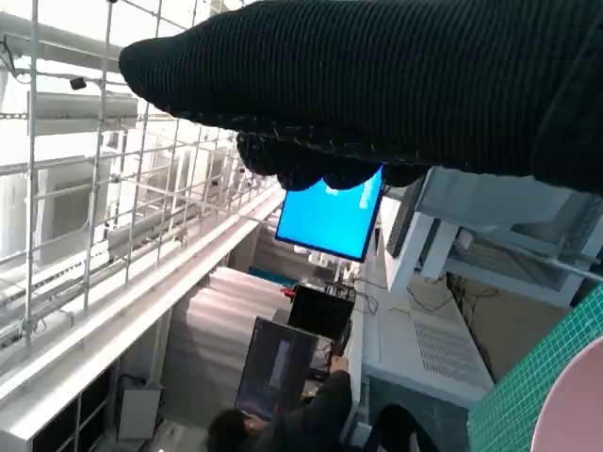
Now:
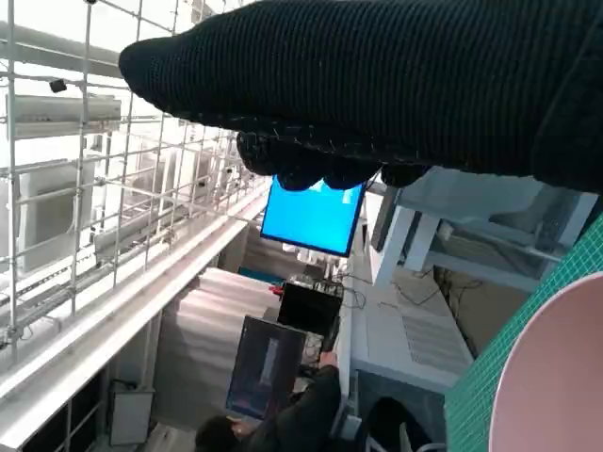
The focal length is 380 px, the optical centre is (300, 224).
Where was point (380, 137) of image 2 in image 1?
on the gripper
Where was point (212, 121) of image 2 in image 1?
on the gripper
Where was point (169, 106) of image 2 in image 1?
on the gripper
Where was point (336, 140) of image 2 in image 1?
on the gripper
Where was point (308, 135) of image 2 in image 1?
on the gripper
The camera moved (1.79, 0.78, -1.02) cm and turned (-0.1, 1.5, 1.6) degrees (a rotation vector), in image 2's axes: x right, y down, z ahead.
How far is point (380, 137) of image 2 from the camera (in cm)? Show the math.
Same point in image 1: it moves with the camera, so can't triangulate
Depth by eye ≈ 6.7 cm
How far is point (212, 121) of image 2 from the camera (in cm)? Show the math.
Same point in image 1: it moves with the camera, so can't triangulate
Depth by eye ≈ 7.8 cm
